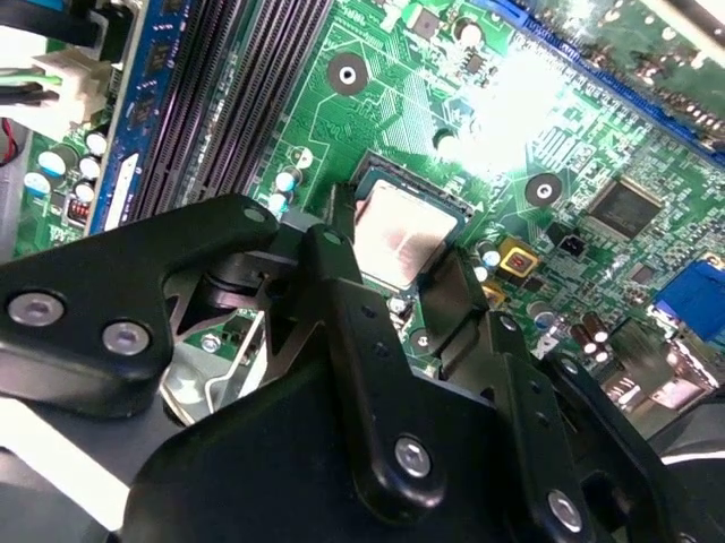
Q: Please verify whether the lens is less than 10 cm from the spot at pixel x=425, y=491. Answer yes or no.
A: Yes.
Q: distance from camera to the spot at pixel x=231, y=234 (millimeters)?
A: 98 mm.
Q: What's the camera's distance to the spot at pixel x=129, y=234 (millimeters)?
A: 84 mm.
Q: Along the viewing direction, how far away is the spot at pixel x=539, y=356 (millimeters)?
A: 189 mm.
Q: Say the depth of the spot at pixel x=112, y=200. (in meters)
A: 0.127 m.
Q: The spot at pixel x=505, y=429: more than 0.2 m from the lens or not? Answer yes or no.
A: No.
